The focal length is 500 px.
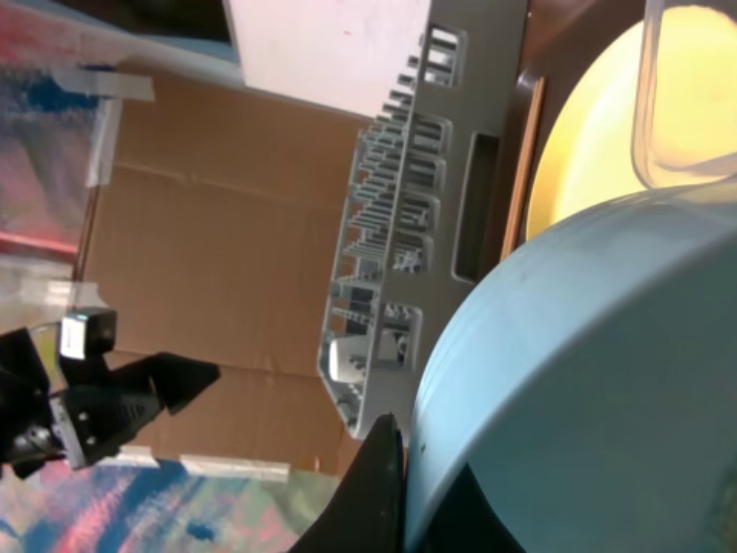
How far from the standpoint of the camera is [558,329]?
0.06 m

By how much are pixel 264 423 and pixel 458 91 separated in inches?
33.79

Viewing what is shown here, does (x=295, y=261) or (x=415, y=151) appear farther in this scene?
(x=295, y=261)

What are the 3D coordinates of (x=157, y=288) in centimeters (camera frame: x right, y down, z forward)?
(-44.0, 2.4, 107.6)

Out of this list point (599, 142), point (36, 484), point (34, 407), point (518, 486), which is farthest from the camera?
point (36, 484)

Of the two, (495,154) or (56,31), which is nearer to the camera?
(495,154)

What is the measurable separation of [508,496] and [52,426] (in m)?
0.49

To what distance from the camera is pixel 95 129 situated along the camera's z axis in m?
1.06

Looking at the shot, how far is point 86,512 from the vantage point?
41.66 inches

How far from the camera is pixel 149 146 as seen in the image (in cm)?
107.8

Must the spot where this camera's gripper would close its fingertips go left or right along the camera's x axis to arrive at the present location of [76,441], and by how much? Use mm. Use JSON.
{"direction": "left", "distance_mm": 242}

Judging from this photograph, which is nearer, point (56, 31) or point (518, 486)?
point (518, 486)

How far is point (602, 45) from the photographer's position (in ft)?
1.10

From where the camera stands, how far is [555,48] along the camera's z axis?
39.7 cm

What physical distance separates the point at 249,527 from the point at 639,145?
1188 mm

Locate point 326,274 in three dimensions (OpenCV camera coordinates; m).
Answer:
(-0.092, -0.005, 1.133)

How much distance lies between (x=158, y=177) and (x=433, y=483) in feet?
3.72

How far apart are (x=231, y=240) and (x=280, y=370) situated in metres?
0.30

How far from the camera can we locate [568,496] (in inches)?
4.27

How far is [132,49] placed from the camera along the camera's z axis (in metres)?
1.07

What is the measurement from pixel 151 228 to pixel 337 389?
61.8 centimetres

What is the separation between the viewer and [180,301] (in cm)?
108.3

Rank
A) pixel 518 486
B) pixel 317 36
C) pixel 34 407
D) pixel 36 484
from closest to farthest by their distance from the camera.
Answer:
pixel 518 486 < pixel 34 407 < pixel 317 36 < pixel 36 484

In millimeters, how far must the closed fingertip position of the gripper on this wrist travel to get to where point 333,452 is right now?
1103

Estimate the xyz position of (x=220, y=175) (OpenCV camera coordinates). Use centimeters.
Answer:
(-31.7, -21.7, 109.9)

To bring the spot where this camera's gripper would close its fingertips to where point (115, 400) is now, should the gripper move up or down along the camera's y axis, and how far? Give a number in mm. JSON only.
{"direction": "down", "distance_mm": 68}

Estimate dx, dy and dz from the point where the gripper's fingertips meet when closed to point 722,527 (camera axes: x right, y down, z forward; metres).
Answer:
(0.078, 0.026, 0.018)
